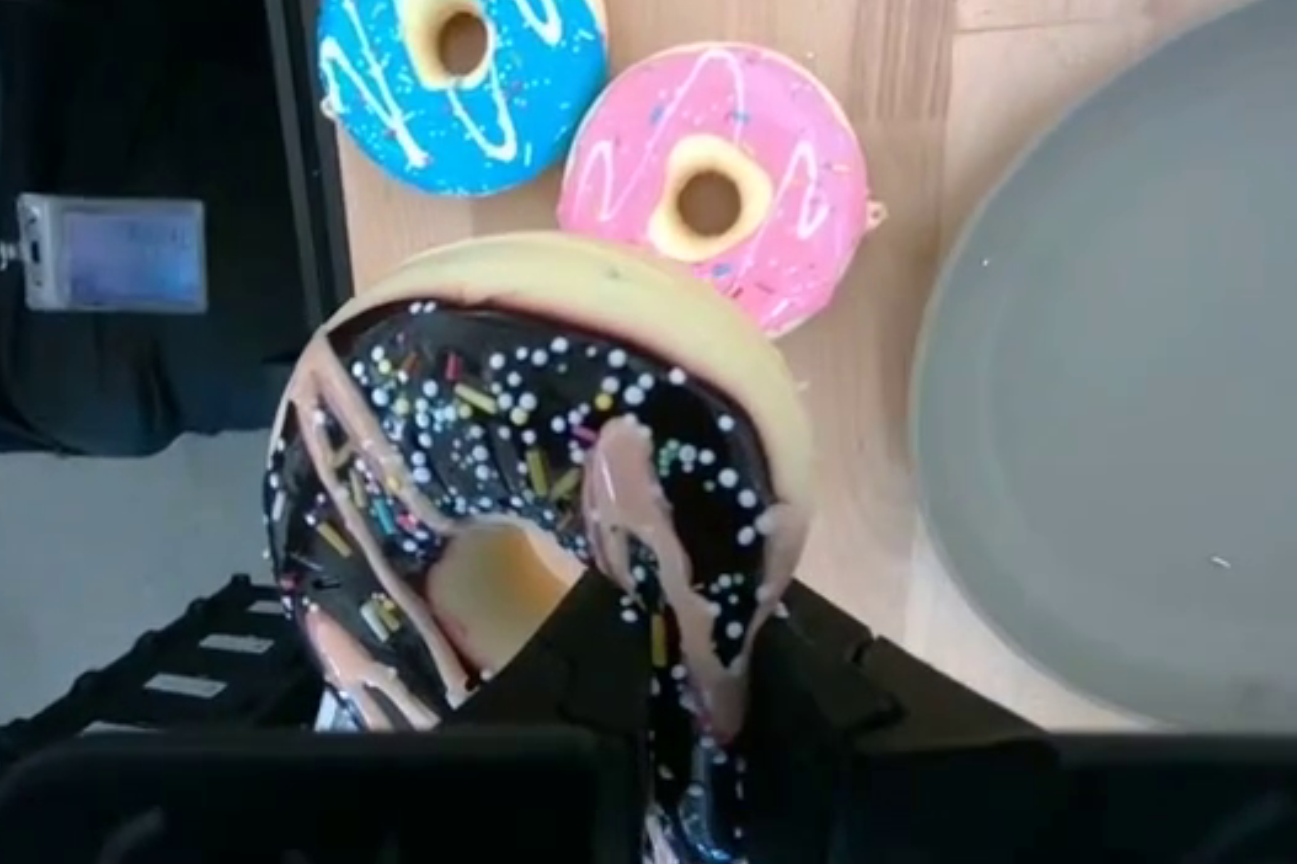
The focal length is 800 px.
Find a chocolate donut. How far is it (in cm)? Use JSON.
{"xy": [537, 392], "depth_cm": 8.1}
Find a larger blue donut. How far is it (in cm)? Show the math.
Position in the image: (466, 134)
Edges: (323, 89), (599, 89)
Apparent size = 599 - 323 = 276 px
Real size ≈ 7.8 cm
Distance from the camera = focal length · real size / apparent size = 800 · 7.8 / 276 = 22.6 cm
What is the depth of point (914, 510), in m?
0.248
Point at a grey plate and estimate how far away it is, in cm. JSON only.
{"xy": [1150, 385], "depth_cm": 21.8}
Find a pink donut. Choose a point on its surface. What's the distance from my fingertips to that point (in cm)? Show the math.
Where the fingertips would meet: at (674, 565), depth ≈ 10.9 cm
Pink donut: at (724, 109), depth ≈ 20.0 cm
Forward = object depth - fingertip depth = 20.0 - 10.9 = 9.1 cm
Right of the fingertips ≈ 2.2 cm
Down from the fingertips ≈ -9.9 cm
Distance = √(forward² + right² + down²) = √(9.1² + 2.2² + (-9.9)²) = 13.6 cm
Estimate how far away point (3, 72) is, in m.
0.451
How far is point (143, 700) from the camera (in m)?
0.425
